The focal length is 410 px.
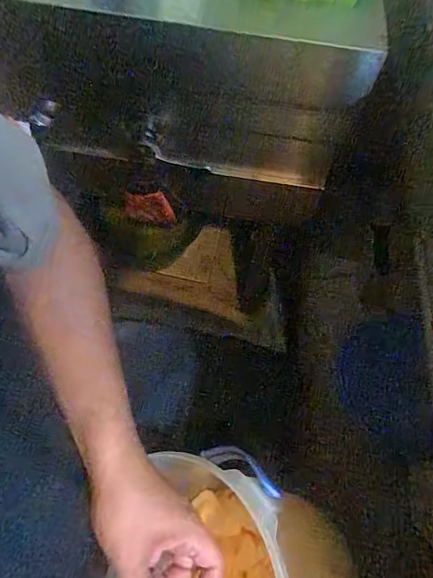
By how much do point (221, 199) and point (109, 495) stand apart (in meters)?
0.487

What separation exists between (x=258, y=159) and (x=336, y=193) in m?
0.133

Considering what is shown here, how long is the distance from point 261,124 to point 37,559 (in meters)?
0.518

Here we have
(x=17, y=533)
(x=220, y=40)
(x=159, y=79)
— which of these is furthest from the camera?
(x=159, y=79)

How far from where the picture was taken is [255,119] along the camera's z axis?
1.751 feet

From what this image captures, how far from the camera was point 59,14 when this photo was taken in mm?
441

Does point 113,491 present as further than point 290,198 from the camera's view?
No

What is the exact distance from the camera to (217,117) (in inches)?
21.31

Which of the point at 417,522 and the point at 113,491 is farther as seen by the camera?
the point at 417,522

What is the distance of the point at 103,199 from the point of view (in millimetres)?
708

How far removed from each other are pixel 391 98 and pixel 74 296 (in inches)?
16.32

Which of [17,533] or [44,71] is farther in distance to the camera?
[44,71]

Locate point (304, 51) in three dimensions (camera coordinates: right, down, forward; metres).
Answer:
(0.095, -0.258, 0.438)

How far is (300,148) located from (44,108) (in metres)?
0.363

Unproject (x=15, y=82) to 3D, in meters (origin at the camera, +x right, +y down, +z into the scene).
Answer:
(-0.268, -0.276, 0.533)

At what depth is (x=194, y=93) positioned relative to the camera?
0.509 metres

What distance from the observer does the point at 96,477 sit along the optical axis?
31.0cm

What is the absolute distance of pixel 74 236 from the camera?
35.6cm

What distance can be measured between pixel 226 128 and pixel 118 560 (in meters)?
0.499

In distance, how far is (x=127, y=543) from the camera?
11.70 inches

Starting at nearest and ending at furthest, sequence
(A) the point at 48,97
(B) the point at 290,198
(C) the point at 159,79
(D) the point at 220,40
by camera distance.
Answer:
(D) the point at 220,40, (C) the point at 159,79, (A) the point at 48,97, (B) the point at 290,198

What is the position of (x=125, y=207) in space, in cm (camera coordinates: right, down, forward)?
(-16.3, -14.6, 71.7)

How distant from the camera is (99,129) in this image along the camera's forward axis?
0.579 metres
